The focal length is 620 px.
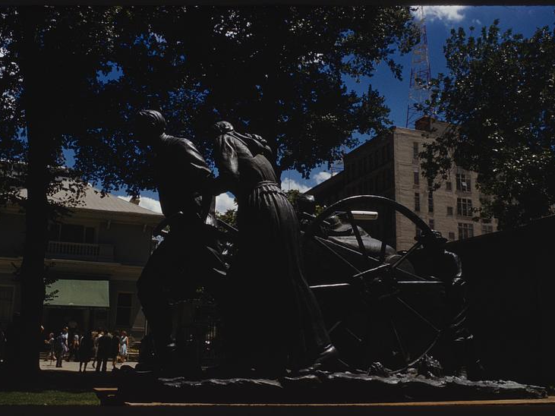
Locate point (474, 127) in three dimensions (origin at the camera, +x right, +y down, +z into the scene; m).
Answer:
(6.96, -2.84, 21.97)

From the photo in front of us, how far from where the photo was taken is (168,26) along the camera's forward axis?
18081 mm

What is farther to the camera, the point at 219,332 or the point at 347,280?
the point at 219,332

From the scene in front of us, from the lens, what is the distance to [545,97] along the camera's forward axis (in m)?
19.5

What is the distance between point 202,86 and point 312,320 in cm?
1480

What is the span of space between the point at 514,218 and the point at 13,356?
1566cm

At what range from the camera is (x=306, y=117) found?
1932cm

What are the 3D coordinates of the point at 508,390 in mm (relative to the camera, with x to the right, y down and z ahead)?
(2107, 1667, 5660)

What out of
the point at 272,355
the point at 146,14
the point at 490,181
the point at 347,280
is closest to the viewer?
the point at 272,355

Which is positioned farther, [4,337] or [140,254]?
[140,254]

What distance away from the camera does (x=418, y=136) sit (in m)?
54.7

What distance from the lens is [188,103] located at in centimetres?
1945

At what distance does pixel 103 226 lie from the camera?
3631 centimetres

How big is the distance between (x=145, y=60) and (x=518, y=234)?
1249 cm

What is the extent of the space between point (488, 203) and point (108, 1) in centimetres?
1921

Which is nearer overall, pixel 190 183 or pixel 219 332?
pixel 190 183

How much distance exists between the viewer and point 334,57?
2090 cm

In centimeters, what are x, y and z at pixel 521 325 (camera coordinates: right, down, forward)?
(391, 188, 993)

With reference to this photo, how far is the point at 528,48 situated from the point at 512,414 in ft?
63.7

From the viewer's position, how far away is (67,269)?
34.1 meters

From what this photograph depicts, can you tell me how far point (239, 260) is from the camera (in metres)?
5.98

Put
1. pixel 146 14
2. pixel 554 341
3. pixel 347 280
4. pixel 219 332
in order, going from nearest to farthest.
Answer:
pixel 347 280, pixel 554 341, pixel 219 332, pixel 146 14

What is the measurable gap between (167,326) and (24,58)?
1219 centimetres
